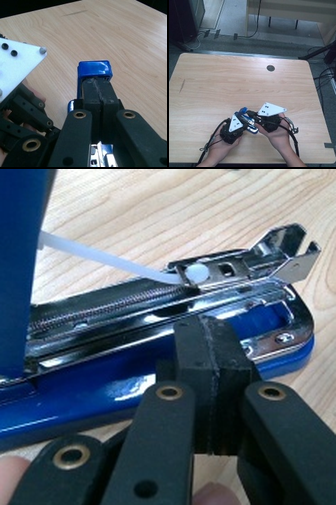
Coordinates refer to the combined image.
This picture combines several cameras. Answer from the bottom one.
0.33 meters — is pixel (281, 205) closer than that to the camera?
Yes
need distance pixel (281, 205) to pixel (208, 304)
0.120 meters
What is the distance between the camera and pixel (6, 419)?
0.097 meters
